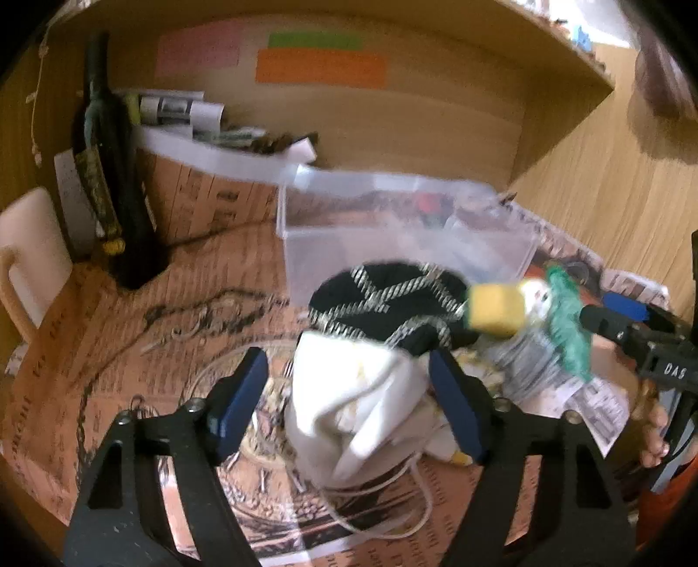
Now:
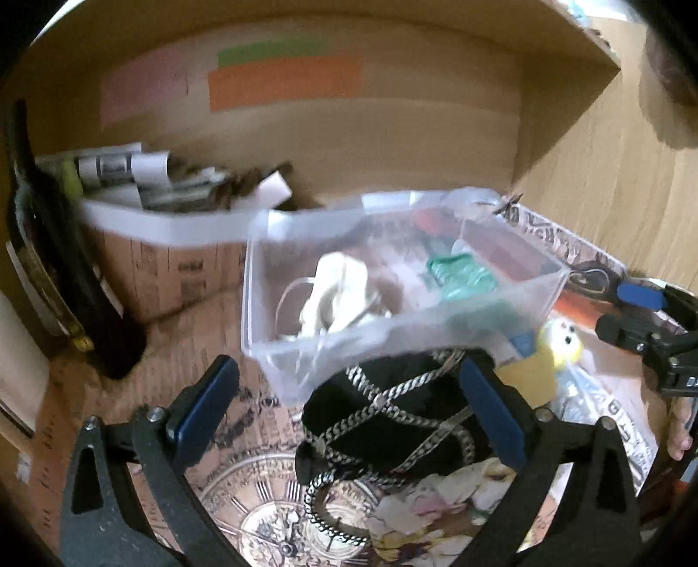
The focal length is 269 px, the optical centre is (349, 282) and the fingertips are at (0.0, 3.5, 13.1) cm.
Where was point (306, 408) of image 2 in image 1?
[314, 294]
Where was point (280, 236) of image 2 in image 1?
[303, 187]
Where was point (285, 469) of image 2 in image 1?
[285, 353]
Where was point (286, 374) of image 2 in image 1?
[300, 269]
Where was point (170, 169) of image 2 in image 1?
[221, 119]
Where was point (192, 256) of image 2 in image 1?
[231, 186]
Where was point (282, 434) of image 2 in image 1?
[287, 326]
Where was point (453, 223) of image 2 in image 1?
[450, 209]
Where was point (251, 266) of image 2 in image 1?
[286, 194]
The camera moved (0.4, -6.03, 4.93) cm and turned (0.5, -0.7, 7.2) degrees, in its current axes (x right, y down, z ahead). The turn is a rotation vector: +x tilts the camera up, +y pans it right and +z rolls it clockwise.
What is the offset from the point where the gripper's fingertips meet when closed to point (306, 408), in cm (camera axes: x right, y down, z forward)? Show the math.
In image 1: (314, 294)
Lens distortion: too large to triangulate
Estimated depth ≈ 14.8 cm
Right of the camera ≈ -2.6 cm
Down from the camera ≈ 7.5 cm
Offset = (right, down, depth) - fingertips = (-2.6, 7.5, 14.8) - (0.0, 3.5, 13.1) = (-2.6, 4.0, 1.7) cm
Would closing now pinch that exact spot? no
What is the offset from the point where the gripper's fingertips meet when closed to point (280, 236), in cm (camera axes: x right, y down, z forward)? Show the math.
In image 1: (303, 187)
Lens distortion: too large to triangulate
Estimated depth ≈ 26.3 cm
Right of the camera ≈ -7.0 cm
Down from the camera ≈ -4.7 cm
Offset = (right, down, depth) - fingertips = (-7.0, -4.7, 26.3) - (0.0, 3.5, 13.1) = (-7.0, -8.2, 13.2) cm
Would closing now pinch that exact spot? no
